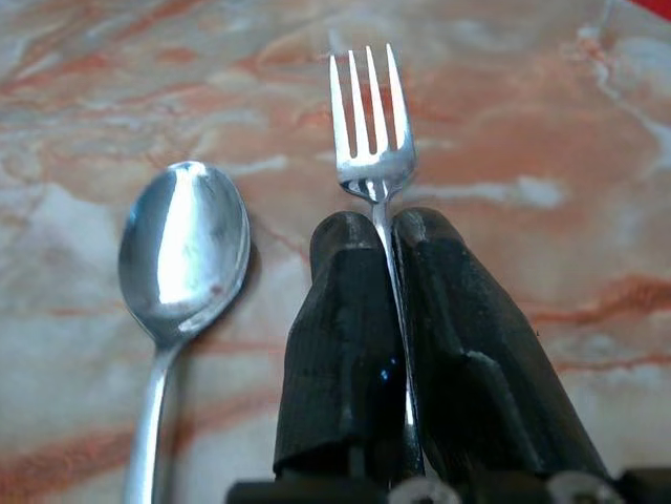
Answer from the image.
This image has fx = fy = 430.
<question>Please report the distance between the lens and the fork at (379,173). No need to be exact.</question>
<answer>That's 13 cm.</answer>
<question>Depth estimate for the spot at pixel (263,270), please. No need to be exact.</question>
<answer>That's 14 cm.</answer>
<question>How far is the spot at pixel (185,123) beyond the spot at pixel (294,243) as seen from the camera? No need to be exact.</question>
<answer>The gap is 6 cm.</answer>
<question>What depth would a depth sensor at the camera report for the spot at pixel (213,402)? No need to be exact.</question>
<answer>Maybe 11 cm.</answer>
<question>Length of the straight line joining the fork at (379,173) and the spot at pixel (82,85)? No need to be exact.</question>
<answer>Around 20 cm.</answer>
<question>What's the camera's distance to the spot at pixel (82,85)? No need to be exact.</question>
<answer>Its depth is about 24 cm.</answer>
